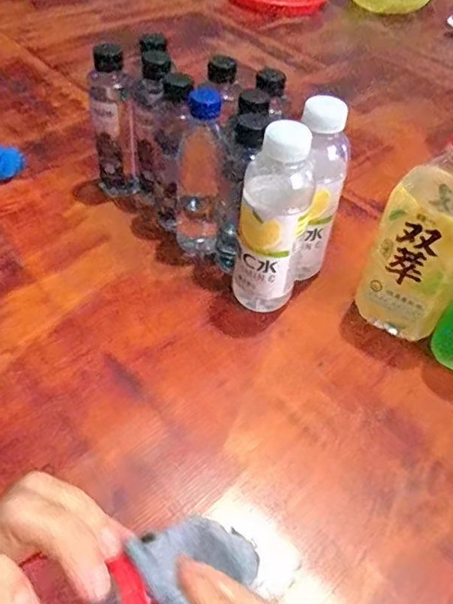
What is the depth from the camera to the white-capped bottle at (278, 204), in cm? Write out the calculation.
Edge pixels: (288, 120), (261, 312)
Real size parallel to the image plane ≈ 18.8 cm
Size in the image = √((288 - 261)² + (312 - 120)²) = 194 px
Focal length ≈ 530 px
Depth = focal length × real size / size in the image = 530 × 18.8 / 194 = 51.4 cm
